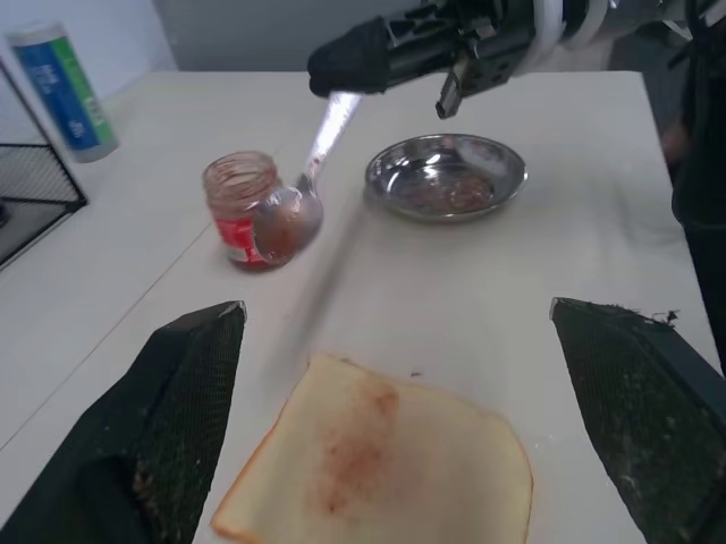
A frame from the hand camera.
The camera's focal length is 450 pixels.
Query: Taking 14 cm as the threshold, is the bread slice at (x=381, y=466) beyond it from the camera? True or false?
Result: true
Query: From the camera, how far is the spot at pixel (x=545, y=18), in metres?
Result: It's 0.213 m away.
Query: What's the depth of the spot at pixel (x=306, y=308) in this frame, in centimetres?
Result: 33.2 cm from the camera.
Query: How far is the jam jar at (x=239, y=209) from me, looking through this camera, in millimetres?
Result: I'd say 341 mm.
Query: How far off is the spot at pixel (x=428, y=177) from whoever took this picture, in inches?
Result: That's 17.4 in.
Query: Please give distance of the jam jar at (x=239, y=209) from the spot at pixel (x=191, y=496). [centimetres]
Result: 29.2 cm or so.
